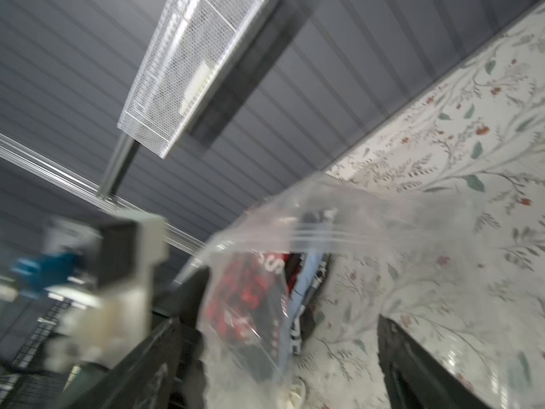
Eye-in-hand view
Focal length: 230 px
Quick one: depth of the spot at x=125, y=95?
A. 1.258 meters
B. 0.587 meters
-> B. 0.587 meters
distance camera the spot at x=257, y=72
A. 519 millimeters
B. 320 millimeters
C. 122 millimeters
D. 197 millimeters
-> A. 519 millimeters
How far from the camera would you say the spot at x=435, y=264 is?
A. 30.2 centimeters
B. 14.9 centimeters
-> A. 30.2 centimeters
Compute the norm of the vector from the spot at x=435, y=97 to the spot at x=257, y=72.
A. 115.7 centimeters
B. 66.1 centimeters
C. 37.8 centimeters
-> C. 37.8 centimeters
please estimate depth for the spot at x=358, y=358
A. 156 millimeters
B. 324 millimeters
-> B. 324 millimeters
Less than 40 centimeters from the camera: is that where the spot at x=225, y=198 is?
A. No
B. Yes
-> A. No
